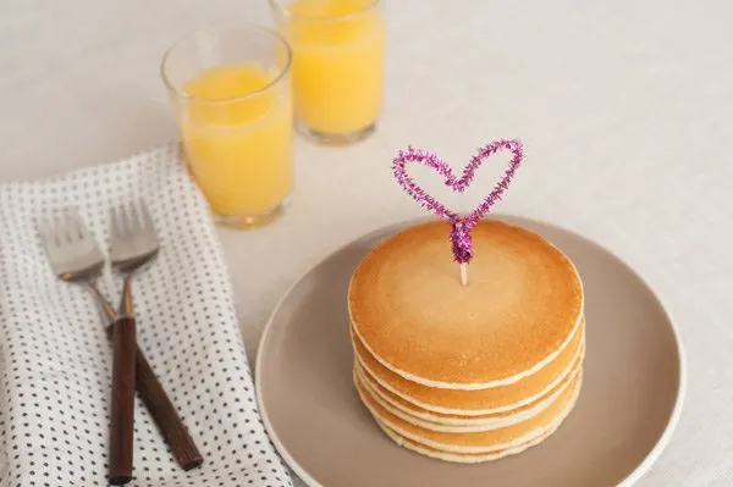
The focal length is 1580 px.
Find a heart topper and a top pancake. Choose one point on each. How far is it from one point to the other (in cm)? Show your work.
Heart topper: pixel (458, 187), depth ≈ 74.6 cm
Top pancake: pixel (468, 315), depth ≈ 75.1 cm
Gap in the image plane ≈ 6.1 cm
Depth gap = 75.1 - 74.6 = 0.5 cm
Distance = sqrt(gap in the image plane^2 + depth gap^2) = sqrt(6.1^2 + 0.5^2) = 6.1 cm
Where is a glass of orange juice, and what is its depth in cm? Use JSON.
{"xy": [235, 119], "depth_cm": 89.0}
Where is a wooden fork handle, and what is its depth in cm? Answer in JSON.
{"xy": [165, 414], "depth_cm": 79.6}
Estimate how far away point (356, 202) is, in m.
0.93
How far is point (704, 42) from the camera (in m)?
1.03
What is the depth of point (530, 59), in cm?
103.0
